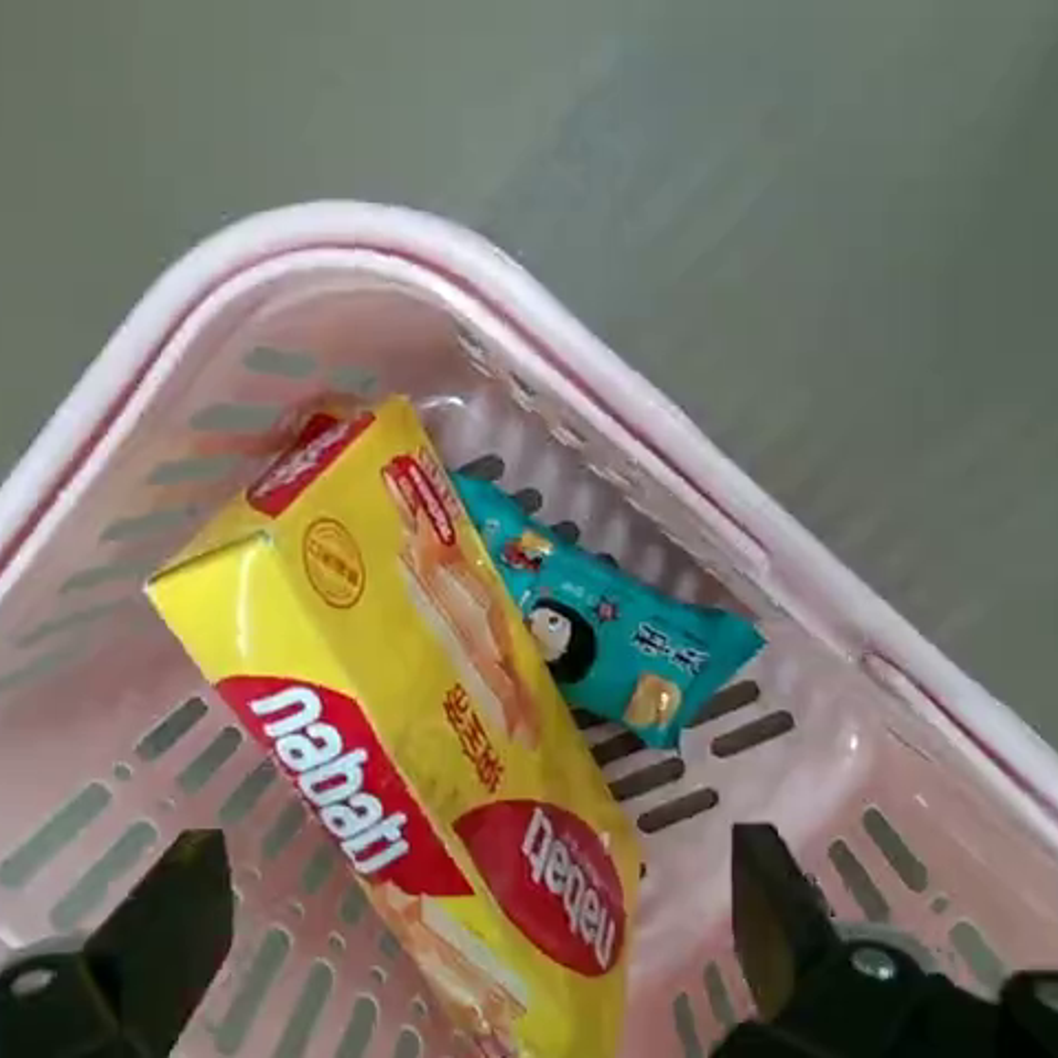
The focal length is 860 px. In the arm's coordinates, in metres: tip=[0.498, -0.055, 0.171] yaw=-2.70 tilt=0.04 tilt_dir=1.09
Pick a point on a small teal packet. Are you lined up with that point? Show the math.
Small teal packet: at (598, 627)
Spot straight below the gripper: (518, 656)
Offset right in the picture: about 0.026 m
Offset up in the picture: about 0.005 m
Picture right, in the arm's axes = (cos(yaw), sin(yaw)) = (cos(-2.70), sin(-2.70)) = (-0.904, -0.427)
Picture up, in the arm's axes = (-sin(yaw), cos(yaw)) = (0.427, -0.904)
Move = offset right * picture right + offset up * picture up = 0.026 * (-0.904, -0.427) + 0.005 * (0.427, -0.904) = (-0.021, -0.016) m
Goal = tip + move = (0.498, -0.055) + (-0.021, -0.016) = (0.477, -0.071) m
Length of the move = sqrt((-0.021)^2 + (-0.016)^2) = 0.026 m
Lined up (within 0.02 m)? 0.026 >= 0.02, so no
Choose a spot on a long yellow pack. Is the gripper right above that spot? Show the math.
Long yellow pack: at (433, 750)
Spot straight below the gripper: (518, 656)
Offset right in the picture: about -0.019 m
Offset up in the picture: about -0.011 m
Picture right, in the arm's axes = (cos(yaw), sin(yaw)) = (cos(-2.70), sin(-2.70)) = (-0.904, -0.427)
Picture up, in the arm's axes = (-sin(yaw), cos(yaw)) = (0.427, -0.904)
Move = offset right * picture right + offset up * picture up = -0.019 * (-0.904, -0.427) + (-0.011) * (0.427, -0.904) = (0.012, 0.018) m
Goal = tip + move = (0.498, -0.055) + (0.012, 0.018) = (0.510, -0.037) m
Length of the move = sqrt(0.012^2 + 0.018^2) = 0.022 m
Lined up (within 0.02 m)? 0.022 >= 0.02, so no
